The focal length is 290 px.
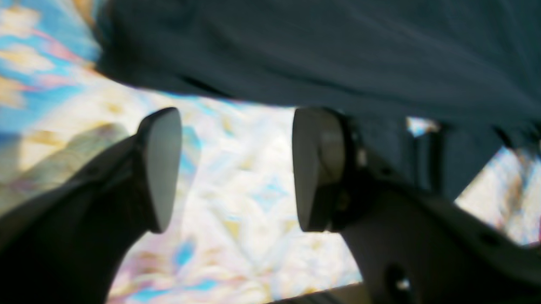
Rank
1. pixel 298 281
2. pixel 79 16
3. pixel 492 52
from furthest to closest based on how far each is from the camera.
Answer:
pixel 492 52, pixel 298 281, pixel 79 16

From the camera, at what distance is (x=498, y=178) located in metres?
0.428

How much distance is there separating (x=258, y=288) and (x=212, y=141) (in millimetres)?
121

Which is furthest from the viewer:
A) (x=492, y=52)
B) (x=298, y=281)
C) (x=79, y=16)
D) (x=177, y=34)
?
(x=492, y=52)

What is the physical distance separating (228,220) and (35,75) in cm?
14.1

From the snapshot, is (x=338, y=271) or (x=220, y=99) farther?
(x=338, y=271)

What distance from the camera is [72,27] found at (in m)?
0.140

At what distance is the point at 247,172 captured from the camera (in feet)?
0.688

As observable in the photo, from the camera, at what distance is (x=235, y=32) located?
195mm

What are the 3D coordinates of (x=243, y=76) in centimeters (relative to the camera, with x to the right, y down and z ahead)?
(-1.9, -5.3, 20.2)

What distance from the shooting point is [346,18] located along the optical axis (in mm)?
254

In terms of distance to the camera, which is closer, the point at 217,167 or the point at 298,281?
the point at 217,167

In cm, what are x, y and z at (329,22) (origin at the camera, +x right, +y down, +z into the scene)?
(4.8, -10.7, 24.4)

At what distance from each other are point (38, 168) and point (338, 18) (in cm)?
23.9

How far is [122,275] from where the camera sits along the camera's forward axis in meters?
0.168

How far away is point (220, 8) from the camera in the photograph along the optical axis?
187 mm

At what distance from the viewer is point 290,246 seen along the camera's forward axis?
242 millimetres

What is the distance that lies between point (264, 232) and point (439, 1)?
30.9cm

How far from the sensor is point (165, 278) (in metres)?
0.184

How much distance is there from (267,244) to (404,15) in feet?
0.838

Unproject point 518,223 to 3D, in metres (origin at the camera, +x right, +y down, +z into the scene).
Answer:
(0.380, 0.111, 0.482)

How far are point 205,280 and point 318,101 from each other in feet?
0.528
